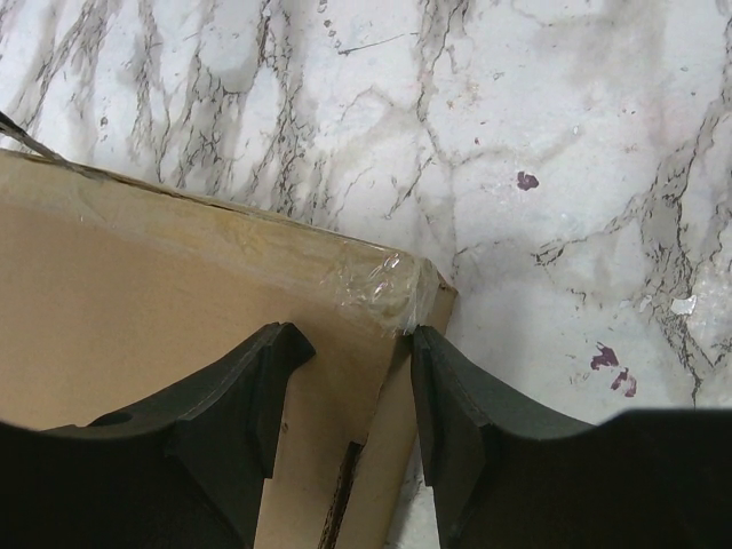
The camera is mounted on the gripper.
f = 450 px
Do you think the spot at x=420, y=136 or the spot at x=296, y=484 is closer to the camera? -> The spot at x=296, y=484
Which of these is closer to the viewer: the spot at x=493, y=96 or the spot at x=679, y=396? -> The spot at x=679, y=396
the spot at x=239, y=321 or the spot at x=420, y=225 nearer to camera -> The spot at x=239, y=321
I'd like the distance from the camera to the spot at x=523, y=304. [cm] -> 18.5 centimeters
